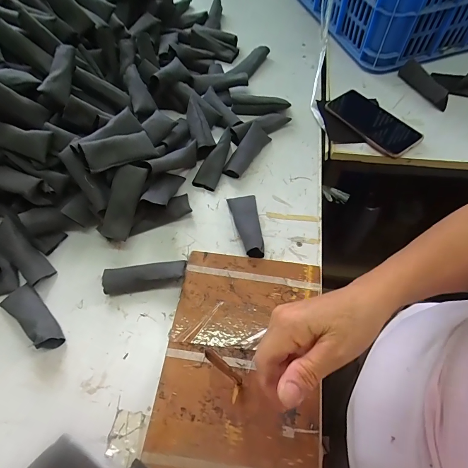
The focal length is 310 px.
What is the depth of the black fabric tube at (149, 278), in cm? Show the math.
Edges: (102, 283), (184, 272)
Real size ≈ 11.1 cm
Size in pixels = √((184 − 102)² + (283 − 272)²) = 83 px
Distance from the camera = focal length × real size / size in pixels = 310 × 11.1 / 83 = 41.5 cm
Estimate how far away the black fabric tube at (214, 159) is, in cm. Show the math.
Edges: (229, 128), (198, 187)
Real size ≈ 10.7 cm
Size in pixels = √((229 − 198)² + (187 − 128)²) = 67 px
Distance from the camera = focal length × real size / size in pixels = 310 × 10.7 / 67 = 49.5 cm
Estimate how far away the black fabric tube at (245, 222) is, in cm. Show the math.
Edges: (240, 196), (252, 257)
Real size ≈ 8.8 cm
Size in pixels = √((252 − 240)² + (257 − 196)²) = 62 px
Distance from the camera = focal length × real size / size in pixels = 310 × 8.8 / 62 = 44.0 cm
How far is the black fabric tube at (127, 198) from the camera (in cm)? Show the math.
Edges: (134, 165), (111, 239)
Real size ≈ 10.8 cm
Size in pixels = √((134 − 111)² + (239 − 165)²) = 77 px
Distance from the camera = focal length × real size / size in pixels = 310 × 10.8 / 77 = 43.5 cm
